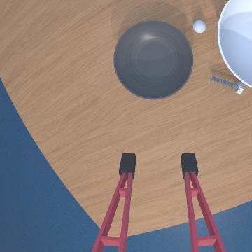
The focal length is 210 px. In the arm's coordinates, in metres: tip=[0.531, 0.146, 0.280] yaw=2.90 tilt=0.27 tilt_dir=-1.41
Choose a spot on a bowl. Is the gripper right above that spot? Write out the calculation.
Bowl: at (153, 59)
Going straight down, the gripper lands at: (173, 83)
Offset right in the image: about -0.042 m
Offset up in the image: about 0.045 m
Image right, in the arm's axes = (cos(yaw), sin(yaw)) = (cos(2.90), sin(2.90)) = (-0.971, 0.239)
Image up, in the arm's axes = (-sin(yaw), cos(yaw)) = (-0.239, -0.971)
Move = offset right * image right + offset up * image up = -0.042 * (-0.971, 0.239) + 0.045 * (-0.239, -0.971) = (0.030, -0.054) m
Target = tip + move = (0.531, 0.146) + (0.030, -0.054) = (0.561, 0.092) m
Length of the move = sqrt(0.030^2 + (-0.054)^2) = 0.062 m
Lined up (within 0.02 m)? 0.062 >= 0.02, so no
